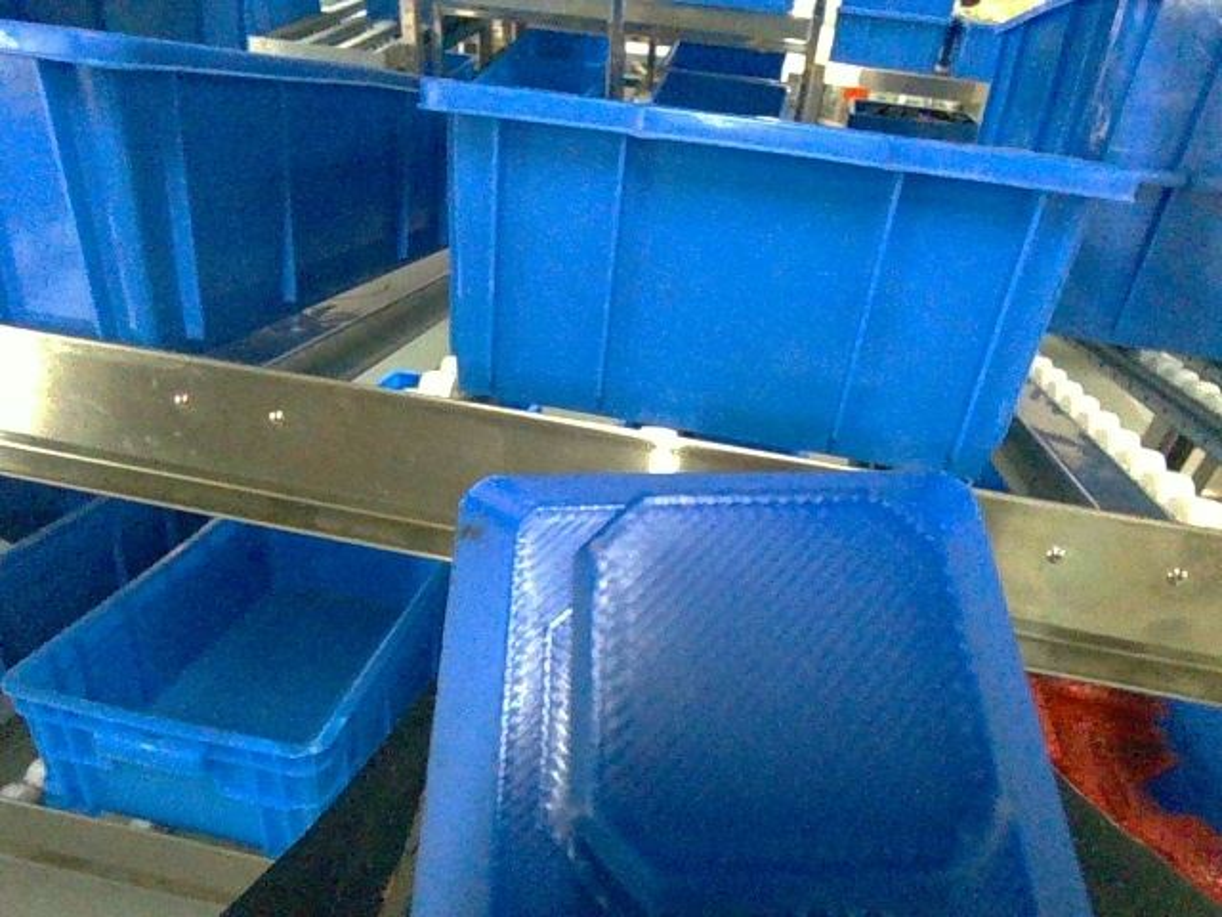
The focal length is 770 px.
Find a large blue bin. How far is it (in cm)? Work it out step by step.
Location: (783, 285)
Edge pixels: (450, 243), (1047, 320)
Size in pixels = sqrt((1047 - 450)**2 + (320 - 243)**2) = 602 px
Physical size ~ 30.8 cm
Depth = focal length * physical size / size in pixels = 770 * 30.8 / 602 = 39.4 cm
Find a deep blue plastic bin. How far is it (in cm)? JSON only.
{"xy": [180, 205], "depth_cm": 41.2}
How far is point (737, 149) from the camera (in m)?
0.36
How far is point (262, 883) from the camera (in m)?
0.07
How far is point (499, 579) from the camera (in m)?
0.07
